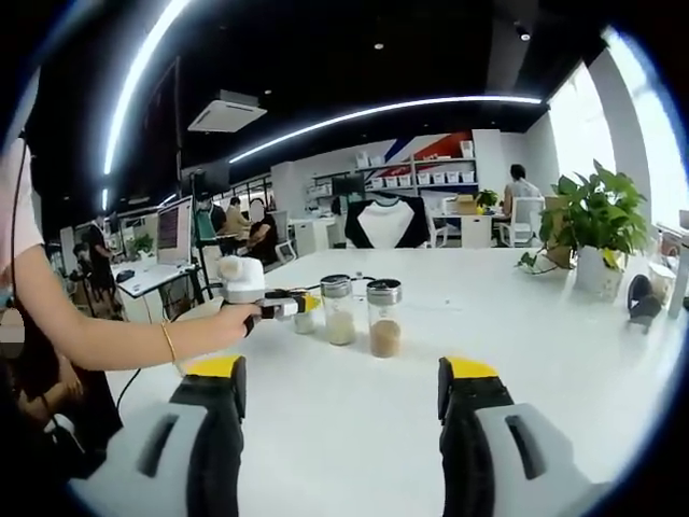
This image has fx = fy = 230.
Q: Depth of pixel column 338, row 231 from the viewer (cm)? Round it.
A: About 418 cm.
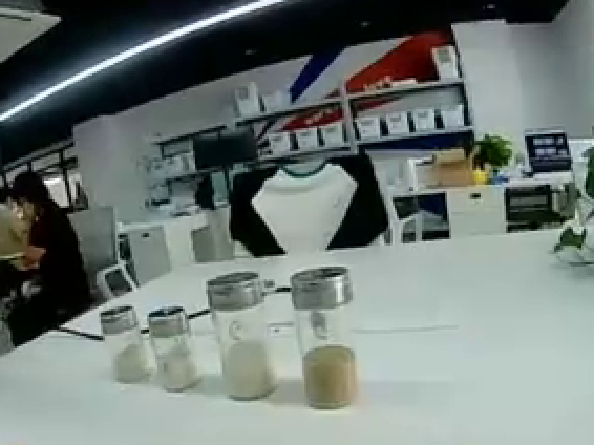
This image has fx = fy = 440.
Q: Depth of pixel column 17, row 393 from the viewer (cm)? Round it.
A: About 47 cm.
